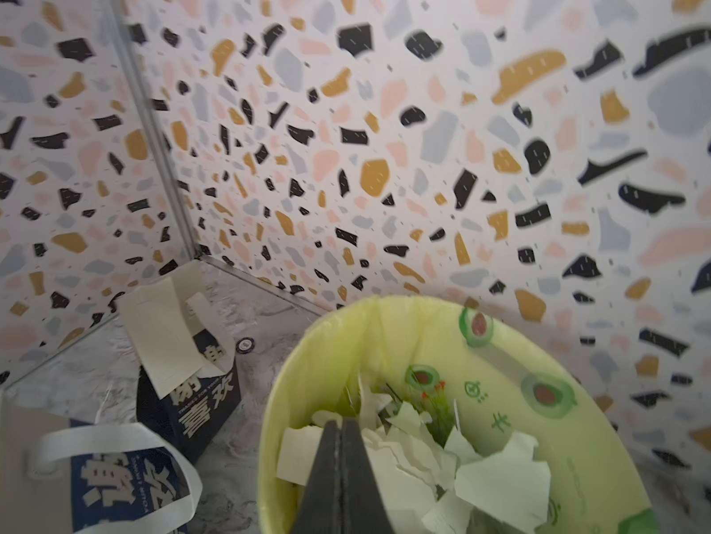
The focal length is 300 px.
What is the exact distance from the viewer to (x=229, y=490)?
438mm

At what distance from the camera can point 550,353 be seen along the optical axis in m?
0.520

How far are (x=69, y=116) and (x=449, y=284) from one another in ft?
2.665

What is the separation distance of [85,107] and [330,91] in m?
0.534

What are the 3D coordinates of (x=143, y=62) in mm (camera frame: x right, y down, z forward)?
(-462, -415, 624)

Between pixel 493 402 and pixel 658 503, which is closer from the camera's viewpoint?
pixel 493 402

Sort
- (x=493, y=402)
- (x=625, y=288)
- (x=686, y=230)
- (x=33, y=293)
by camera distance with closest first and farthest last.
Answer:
(x=493, y=402) < (x=686, y=230) < (x=625, y=288) < (x=33, y=293)

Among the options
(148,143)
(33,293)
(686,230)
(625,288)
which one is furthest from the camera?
(148,143)

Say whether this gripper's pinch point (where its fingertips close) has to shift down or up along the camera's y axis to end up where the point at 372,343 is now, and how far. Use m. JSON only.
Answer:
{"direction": "down", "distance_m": 0.030}

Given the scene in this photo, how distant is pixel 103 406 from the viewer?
1.714ft

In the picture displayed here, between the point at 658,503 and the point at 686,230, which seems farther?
the point at 658,503

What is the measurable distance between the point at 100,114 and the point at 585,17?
2.772ft

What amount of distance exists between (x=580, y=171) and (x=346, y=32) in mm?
358

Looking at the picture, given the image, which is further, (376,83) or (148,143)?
(148,143)

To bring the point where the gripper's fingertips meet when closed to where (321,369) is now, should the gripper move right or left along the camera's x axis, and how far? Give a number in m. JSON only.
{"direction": "left", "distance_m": 0.030}

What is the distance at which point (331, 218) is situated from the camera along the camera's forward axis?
1.991 ft

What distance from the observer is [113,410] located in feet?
1.698

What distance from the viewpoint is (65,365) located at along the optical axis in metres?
0.581

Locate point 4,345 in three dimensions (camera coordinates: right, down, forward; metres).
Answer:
(-0.726, 0.150, 0.580)

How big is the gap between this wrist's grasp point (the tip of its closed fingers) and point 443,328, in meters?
0.257

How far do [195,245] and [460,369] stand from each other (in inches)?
33.08

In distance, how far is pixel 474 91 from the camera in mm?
393

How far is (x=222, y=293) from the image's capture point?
2.483 ft

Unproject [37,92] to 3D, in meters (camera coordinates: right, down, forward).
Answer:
(-0.594, -0.303, 0.525)

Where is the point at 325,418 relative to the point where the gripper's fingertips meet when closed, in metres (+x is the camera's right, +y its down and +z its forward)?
(-0.026, 0.092, 0.204)

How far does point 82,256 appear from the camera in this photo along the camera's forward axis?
0.659 m

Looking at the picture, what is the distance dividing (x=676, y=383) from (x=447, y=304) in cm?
39.8
